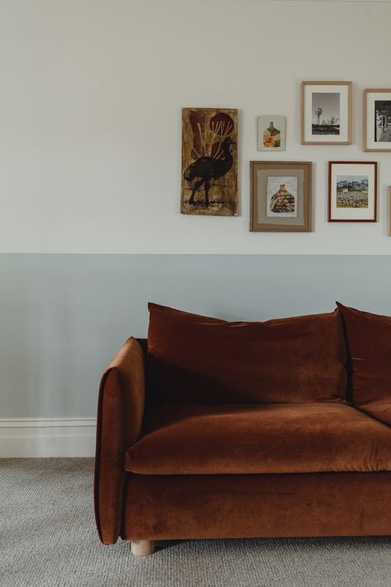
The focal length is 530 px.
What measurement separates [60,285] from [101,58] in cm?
125

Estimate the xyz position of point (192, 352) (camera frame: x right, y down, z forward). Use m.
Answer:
(-0.01, 0.26, 2.33)

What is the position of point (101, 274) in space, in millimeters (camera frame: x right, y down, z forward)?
(-516, -104, 2904)

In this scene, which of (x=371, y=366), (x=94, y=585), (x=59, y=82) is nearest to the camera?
(x=94, y=585)

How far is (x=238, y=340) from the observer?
2.38m

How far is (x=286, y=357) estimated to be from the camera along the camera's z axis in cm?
236

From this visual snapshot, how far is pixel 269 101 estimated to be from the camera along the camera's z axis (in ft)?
9.57

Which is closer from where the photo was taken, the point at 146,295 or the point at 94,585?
the point at 94,585

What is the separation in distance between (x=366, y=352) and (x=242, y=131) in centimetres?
137

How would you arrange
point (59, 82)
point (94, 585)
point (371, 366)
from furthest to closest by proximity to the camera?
point (59, 82) > point (371, 366) > point (94, 585)

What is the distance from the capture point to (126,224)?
2.90m

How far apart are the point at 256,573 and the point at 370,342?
3.69 ft

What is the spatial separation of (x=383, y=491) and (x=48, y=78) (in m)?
2.57

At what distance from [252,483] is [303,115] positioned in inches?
78.9

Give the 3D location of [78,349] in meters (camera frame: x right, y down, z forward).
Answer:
(-0.64, 0.31, 2.91)

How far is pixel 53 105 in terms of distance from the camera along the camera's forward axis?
2.89m

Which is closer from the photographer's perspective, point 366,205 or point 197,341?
point 197,341

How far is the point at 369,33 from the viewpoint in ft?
9.61

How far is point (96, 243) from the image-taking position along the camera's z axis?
9.51 feet

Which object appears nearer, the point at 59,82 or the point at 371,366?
the point at 371,366

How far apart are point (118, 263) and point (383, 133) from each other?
163 cm

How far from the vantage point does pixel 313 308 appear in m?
2.94

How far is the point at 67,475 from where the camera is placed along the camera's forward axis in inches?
101
